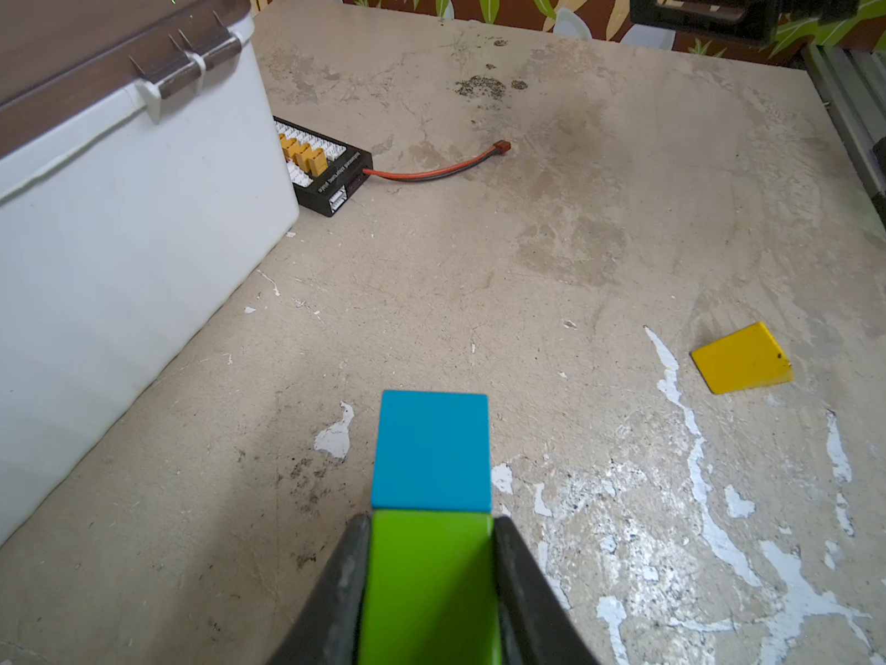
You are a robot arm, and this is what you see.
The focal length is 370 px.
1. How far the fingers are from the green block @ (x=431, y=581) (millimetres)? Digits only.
13
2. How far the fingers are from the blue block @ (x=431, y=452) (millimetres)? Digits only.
21
